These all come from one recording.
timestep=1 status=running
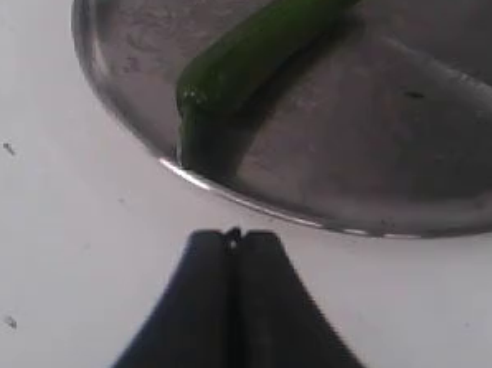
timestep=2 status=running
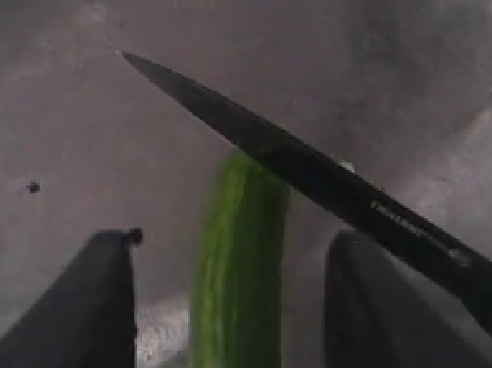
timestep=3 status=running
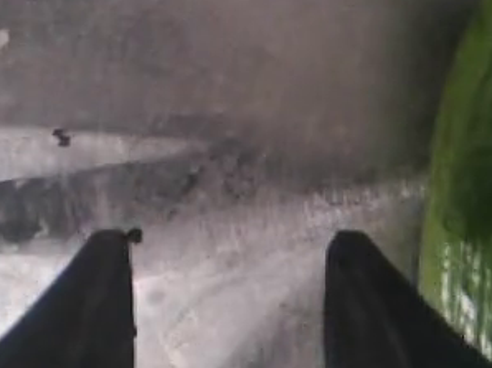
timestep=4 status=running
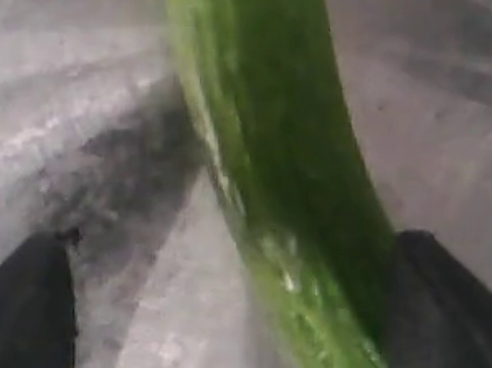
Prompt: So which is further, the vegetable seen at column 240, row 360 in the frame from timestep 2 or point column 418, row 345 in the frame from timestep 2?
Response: the vegetable seen at column 240, row 360 in the frame from timestep 2

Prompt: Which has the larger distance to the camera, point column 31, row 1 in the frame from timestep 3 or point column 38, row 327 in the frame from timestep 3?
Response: point column 31, row 1 in the frame from timestep 3

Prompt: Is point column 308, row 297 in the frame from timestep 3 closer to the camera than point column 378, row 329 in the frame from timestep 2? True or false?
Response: false

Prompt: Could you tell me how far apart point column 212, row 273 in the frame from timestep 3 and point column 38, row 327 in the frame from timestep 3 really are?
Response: 7.2cm

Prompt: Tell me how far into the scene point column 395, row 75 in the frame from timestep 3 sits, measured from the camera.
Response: 15.9cm

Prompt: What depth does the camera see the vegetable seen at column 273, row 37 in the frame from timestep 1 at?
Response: 31.1cm

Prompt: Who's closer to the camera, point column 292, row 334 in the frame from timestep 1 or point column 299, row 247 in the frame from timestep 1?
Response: point column 292, row 334 in the frame from timestep 1

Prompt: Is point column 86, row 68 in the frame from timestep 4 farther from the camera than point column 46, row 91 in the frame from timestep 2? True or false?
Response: false

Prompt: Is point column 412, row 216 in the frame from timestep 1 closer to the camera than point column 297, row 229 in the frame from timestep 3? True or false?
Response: false

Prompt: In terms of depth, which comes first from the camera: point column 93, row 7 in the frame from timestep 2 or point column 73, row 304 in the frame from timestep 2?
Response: point column 73, row 304 in the frame from timestep 2

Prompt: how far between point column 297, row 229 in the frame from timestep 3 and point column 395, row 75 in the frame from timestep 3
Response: 3.6cm

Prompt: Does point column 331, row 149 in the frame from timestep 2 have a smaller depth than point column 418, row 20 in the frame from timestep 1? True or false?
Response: true

